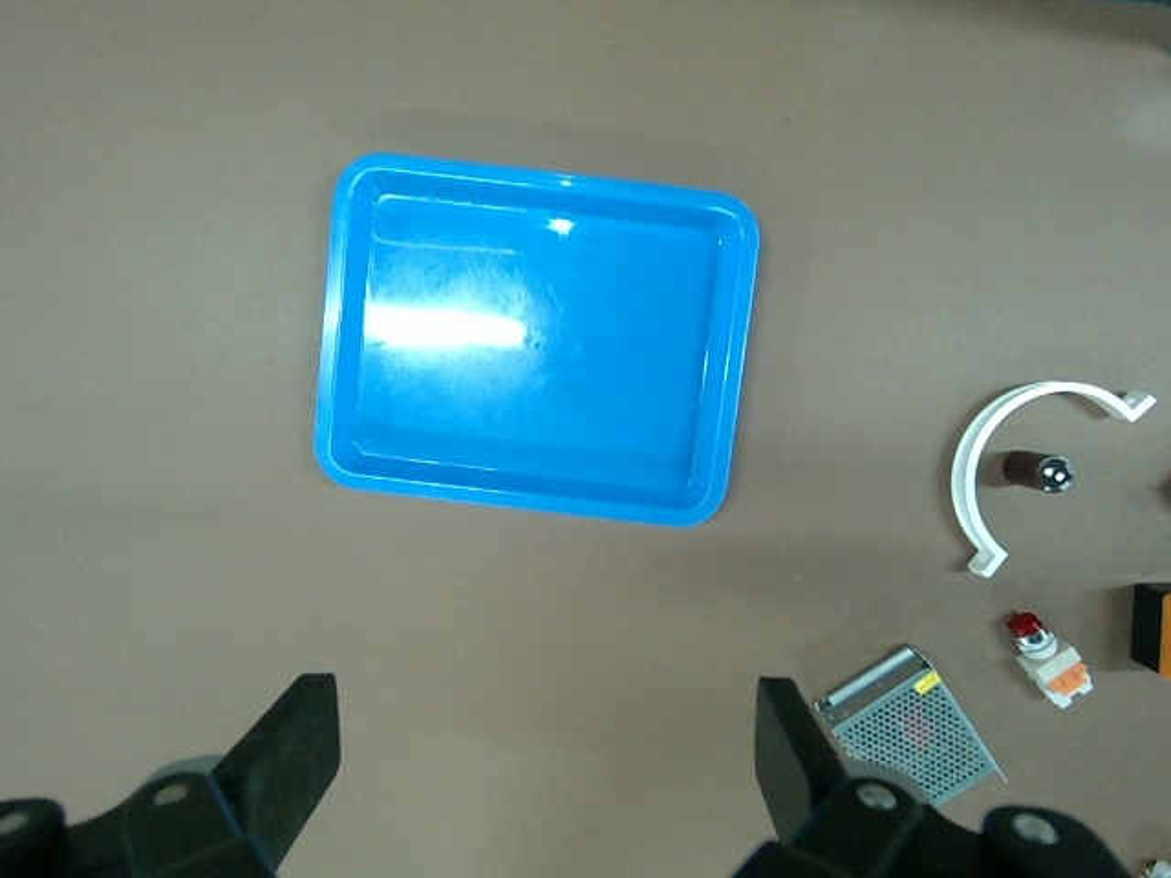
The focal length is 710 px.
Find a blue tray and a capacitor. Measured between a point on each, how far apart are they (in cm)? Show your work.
Blue tray: at (537, 505), depth ≈ 57.2 cm
Capacitor: at (1032, 471), depth ≈ 55.8 cm
Gap across the image ≈ 39.5 cm
Depth gap = 57.2 - 55.8 = 1.4 cm
Straight-line distance = √(gap across the image² + depth gap²) = √(39.5² + 1.4²) = 39.5 cm
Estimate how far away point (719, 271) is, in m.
0.58
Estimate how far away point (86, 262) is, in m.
0.58
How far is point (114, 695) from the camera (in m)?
0.61
